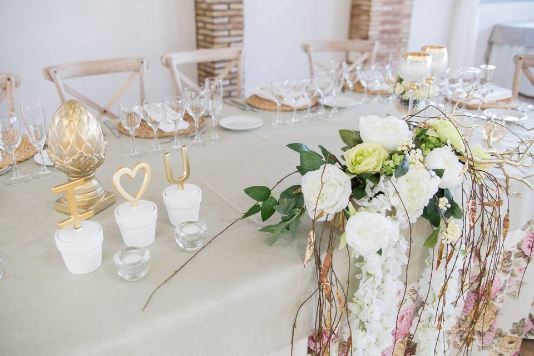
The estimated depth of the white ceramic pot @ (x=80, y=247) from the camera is 4 feet.
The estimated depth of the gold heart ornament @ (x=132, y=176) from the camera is 4 feet.
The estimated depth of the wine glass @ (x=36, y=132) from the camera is 5 feet.
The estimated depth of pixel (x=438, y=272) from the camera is 5 feet.
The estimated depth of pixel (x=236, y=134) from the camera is 7 feet.
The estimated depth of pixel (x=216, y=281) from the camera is 4 feet.
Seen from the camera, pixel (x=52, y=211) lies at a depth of 5 feet.
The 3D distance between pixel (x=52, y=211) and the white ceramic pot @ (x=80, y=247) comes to 1 foot.
